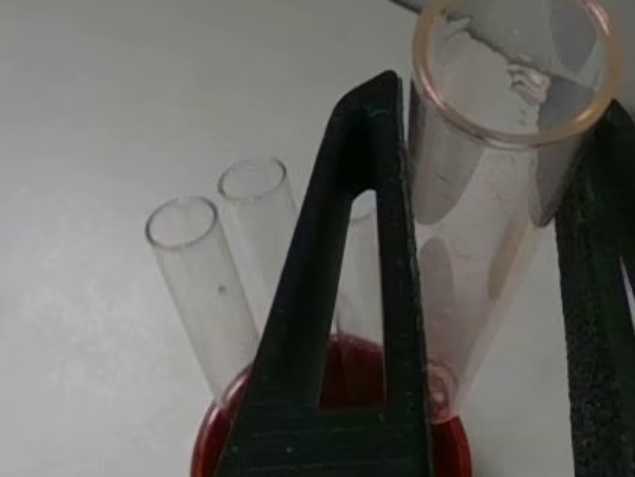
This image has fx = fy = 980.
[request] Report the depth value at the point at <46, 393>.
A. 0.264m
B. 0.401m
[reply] B
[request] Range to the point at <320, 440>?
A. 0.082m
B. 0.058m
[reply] A
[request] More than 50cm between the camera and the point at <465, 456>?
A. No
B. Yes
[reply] A
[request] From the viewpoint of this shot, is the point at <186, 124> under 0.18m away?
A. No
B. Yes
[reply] A
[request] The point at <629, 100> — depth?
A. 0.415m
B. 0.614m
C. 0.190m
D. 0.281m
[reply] A
